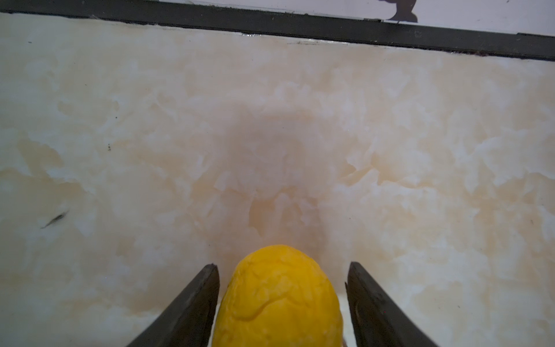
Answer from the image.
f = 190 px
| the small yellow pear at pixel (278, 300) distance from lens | 66 millimeters |
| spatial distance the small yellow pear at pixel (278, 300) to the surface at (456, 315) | 122 millimeters |
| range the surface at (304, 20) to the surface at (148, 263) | 194 millimeters |
